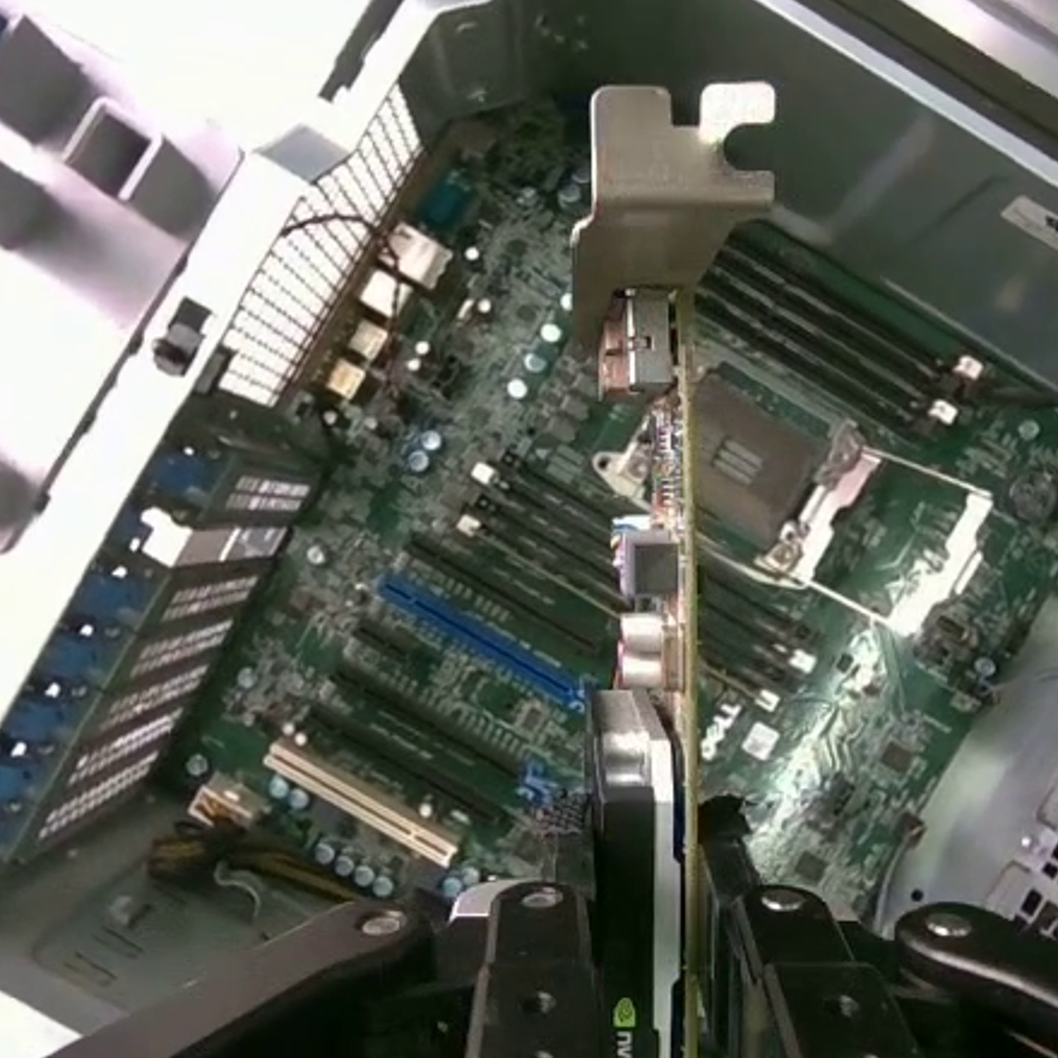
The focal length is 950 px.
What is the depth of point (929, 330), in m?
0.391
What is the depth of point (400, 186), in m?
0.347
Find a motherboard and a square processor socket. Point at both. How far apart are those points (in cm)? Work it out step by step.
Motherboard: at (390, 715), depth ≈ 38.9 cm
Square processor socket: at (761, 462), depth ≈ 39.0 cm
Offset across the image ≈ 18.4 cm
Depth offset = 39.0 − 38.9 = 0.1 cm
Total distance = √(offset across the image² + depth offset²) = √(18.4² + 0.1²) = 18.4 cm
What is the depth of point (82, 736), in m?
0.284
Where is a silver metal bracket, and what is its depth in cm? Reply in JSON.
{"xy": [669, 198], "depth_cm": 12.2}
